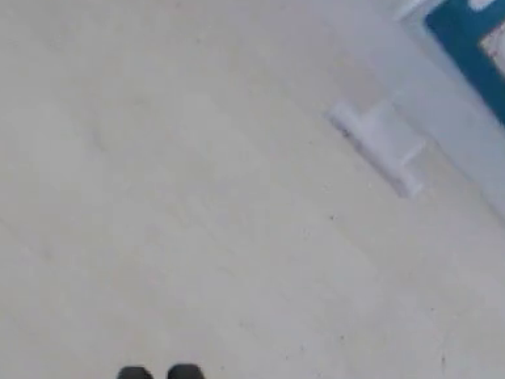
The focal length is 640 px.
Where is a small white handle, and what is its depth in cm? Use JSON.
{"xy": [381, 143], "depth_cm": 32.0}
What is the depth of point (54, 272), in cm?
31.4
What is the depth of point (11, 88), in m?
0.317
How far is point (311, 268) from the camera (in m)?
0.317
